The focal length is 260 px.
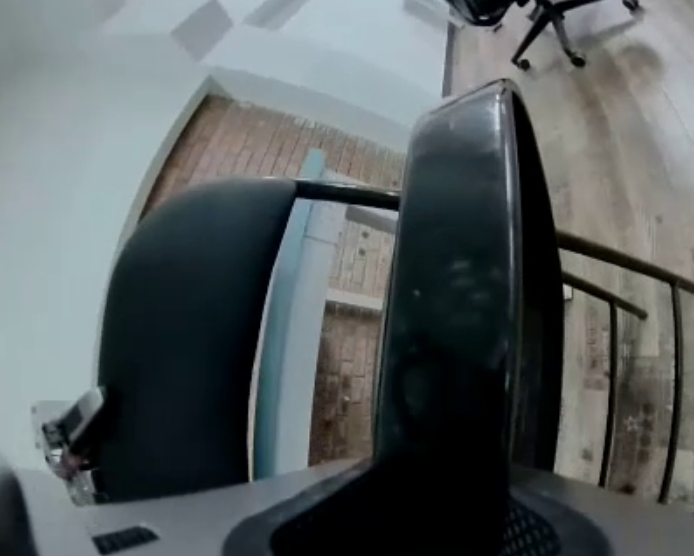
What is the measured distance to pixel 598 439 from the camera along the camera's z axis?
383 millimetres

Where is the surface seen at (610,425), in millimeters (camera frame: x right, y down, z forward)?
(590, 322, 346)

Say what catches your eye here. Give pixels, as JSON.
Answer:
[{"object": "backrest", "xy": [186, 329]}]

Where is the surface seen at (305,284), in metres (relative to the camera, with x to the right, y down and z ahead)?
(-0.059, 0.008, 0.382)

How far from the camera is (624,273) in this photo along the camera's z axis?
453 mm

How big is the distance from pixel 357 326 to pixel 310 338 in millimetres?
876

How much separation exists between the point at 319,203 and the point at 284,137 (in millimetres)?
1200

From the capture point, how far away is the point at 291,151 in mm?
1384

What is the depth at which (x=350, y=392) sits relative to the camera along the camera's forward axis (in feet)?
3.74

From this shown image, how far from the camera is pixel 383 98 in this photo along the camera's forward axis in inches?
54.30

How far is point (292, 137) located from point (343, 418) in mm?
1434

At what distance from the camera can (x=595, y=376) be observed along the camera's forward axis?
1.499 feet

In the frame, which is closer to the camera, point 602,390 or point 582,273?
point 602,390

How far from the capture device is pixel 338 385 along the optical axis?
1.14 meters

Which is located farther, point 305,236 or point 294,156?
point 294,156

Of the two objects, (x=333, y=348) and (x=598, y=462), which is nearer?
(x=598, y=462)

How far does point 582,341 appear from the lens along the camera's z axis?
52.4 centimetres

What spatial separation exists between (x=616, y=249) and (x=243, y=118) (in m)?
1.71
